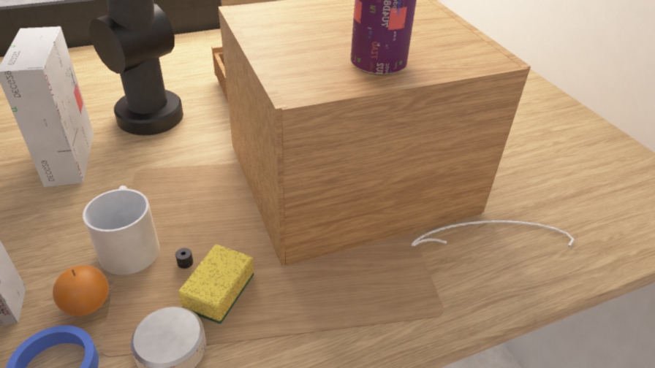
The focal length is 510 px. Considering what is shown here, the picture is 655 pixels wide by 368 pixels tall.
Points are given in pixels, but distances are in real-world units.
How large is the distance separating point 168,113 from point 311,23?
374 millimetres

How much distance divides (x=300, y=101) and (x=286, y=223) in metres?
0.181

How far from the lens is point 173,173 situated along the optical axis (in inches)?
35.30

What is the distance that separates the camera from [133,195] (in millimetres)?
731

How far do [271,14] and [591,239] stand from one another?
61.5 centimetres

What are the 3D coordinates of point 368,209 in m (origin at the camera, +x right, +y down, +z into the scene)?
(0.059, 0.037, 0.735)

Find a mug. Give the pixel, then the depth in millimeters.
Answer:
(127, 241), 685 millimeters

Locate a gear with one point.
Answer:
[184,258]

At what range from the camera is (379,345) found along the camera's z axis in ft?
2.139

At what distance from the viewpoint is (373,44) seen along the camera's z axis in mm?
615

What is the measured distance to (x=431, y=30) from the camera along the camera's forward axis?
0.757 metres

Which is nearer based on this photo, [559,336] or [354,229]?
[354,229]

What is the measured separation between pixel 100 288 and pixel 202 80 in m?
0.623

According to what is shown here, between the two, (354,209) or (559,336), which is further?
(559,336)

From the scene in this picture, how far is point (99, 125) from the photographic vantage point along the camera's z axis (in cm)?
100.4

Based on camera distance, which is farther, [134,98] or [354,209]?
[134,98]

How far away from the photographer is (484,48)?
71.6 centimetres

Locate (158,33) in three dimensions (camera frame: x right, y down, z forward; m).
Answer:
(-0.299, -0.266, 0.902)

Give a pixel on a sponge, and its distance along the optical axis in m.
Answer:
(217, 283), 0.668 m

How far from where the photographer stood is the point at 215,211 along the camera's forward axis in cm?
82.7
